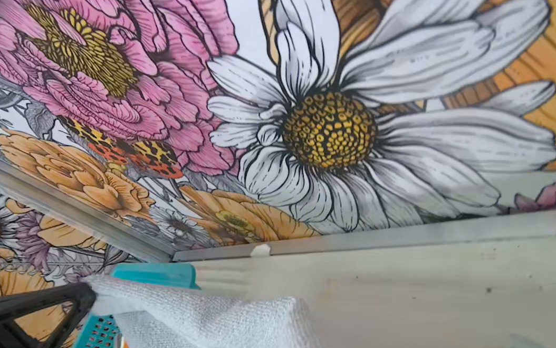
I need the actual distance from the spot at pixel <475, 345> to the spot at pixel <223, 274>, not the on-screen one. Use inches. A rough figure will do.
Close to 16 in.
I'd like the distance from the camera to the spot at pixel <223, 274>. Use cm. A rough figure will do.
Roughly 58 cm.
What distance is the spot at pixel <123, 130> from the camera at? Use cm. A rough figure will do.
Depth: 44 cm.
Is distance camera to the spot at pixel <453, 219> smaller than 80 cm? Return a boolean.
True
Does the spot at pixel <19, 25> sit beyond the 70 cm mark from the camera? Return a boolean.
False
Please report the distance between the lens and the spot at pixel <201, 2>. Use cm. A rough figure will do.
The depth is 25 cm.
